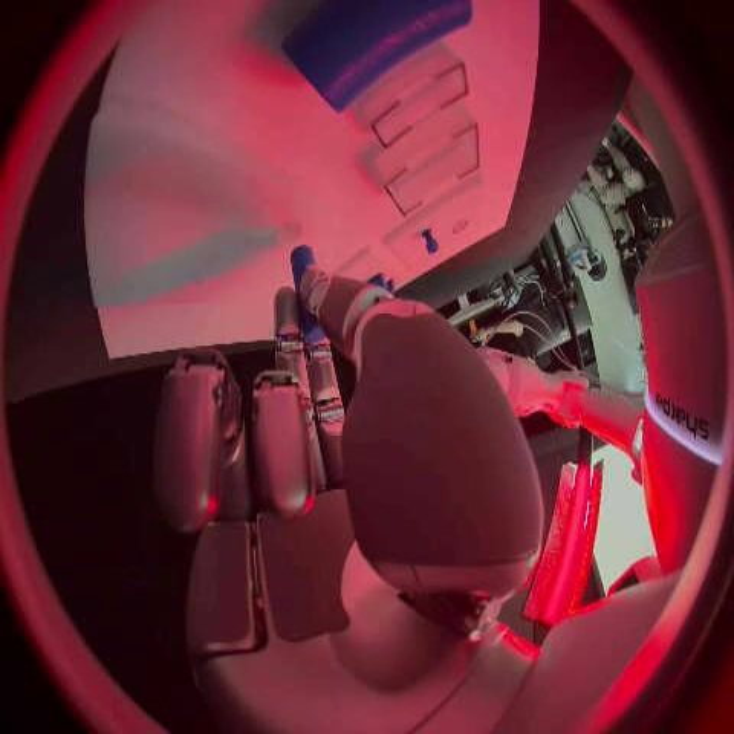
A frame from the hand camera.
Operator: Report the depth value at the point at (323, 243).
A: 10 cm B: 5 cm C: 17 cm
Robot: C
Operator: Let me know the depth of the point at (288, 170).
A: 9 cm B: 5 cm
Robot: A
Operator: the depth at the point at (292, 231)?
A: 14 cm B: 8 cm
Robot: A
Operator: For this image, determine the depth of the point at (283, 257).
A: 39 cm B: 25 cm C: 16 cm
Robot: C
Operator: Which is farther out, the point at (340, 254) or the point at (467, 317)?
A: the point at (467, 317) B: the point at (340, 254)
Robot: A
